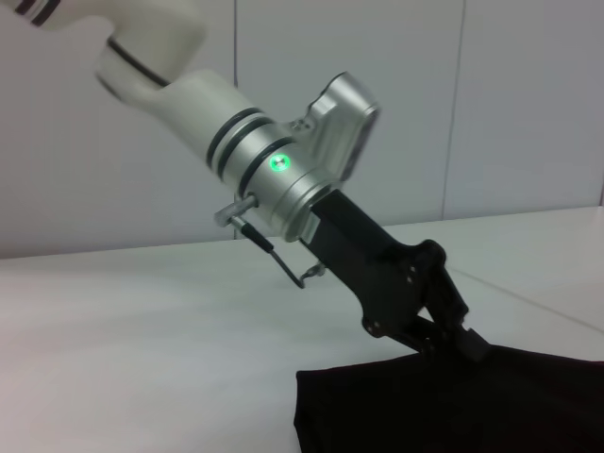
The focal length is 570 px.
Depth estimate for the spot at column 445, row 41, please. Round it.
0.93 metres, roughly.

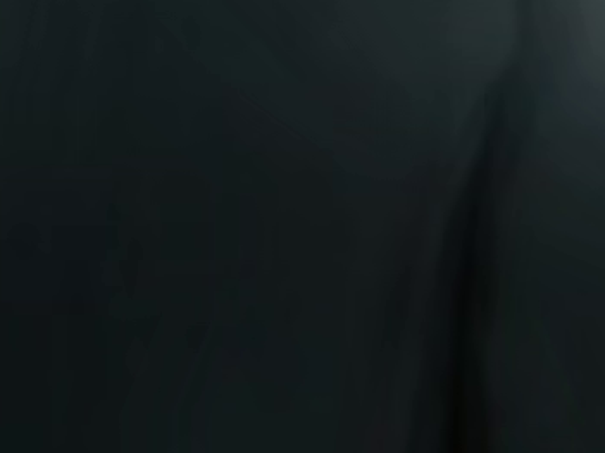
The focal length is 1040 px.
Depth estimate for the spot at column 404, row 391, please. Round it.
0.24 metres, roughly.

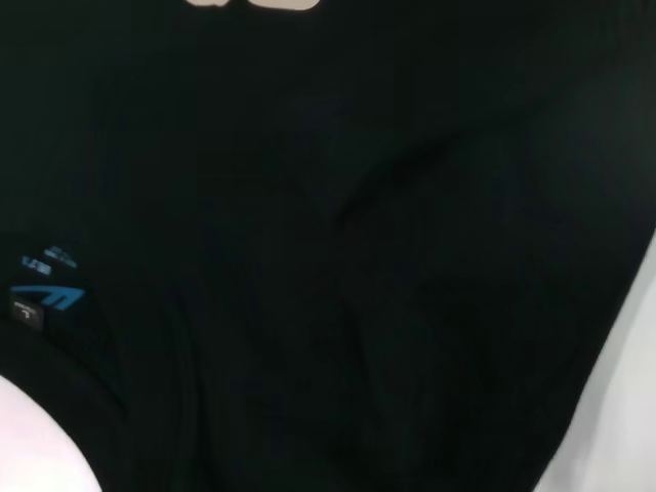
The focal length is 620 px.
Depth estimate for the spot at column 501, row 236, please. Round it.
0.22 metres, roughly.

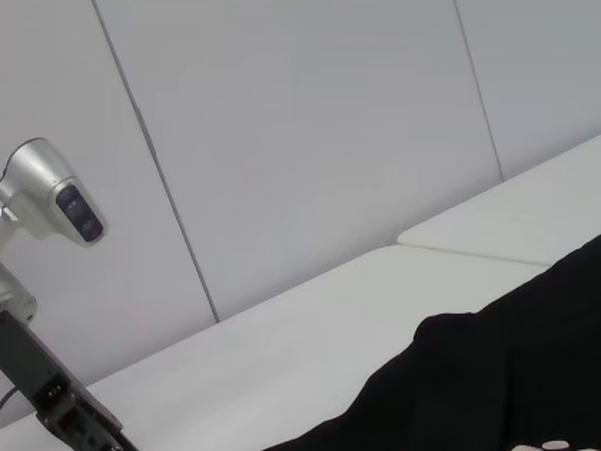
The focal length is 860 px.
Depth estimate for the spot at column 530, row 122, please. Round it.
1.04 metres, roughly.

